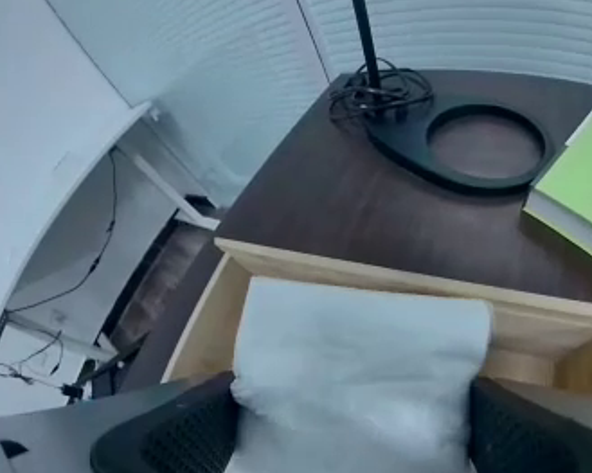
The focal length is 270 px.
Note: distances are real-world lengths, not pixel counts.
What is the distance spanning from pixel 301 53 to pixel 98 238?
123.7 centimetres

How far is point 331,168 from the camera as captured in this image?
29.6 centimetres

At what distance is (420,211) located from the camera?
0.21 metres

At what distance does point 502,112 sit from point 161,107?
1.20 m

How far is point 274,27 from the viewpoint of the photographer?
0.54m

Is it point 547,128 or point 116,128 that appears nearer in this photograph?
point 547,128

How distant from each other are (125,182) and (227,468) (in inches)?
57.64

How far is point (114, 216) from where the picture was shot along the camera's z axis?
4.158ft

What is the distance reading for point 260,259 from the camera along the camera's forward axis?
16.5 centimetres

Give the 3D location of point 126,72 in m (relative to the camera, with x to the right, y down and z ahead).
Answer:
(-0.695, -0.642, 0.948)

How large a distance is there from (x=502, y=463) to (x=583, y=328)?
0.07 m

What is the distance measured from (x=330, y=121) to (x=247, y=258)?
0.26 m

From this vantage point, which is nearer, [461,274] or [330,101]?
[461,274]

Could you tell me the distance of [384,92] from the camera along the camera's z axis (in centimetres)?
25.5

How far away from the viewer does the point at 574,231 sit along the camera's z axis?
0.13 m

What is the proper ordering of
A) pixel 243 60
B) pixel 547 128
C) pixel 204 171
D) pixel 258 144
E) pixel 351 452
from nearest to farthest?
1. pixel 351 452
2. pixel 547 128
3. pixel 243 60
4. pixel 258 144
5. pixel 204 171

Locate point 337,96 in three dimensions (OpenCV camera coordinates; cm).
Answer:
(5.2, -19.6, 35.3)

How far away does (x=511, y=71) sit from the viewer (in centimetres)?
33.7

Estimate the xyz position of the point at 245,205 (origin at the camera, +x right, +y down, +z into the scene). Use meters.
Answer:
(-0.060, -0.036, 0.323)

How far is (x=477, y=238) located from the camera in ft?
0.58

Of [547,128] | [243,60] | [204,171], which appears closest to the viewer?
[547,128]

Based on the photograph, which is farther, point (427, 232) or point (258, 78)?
point (258, 78)

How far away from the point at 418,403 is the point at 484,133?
0.27m
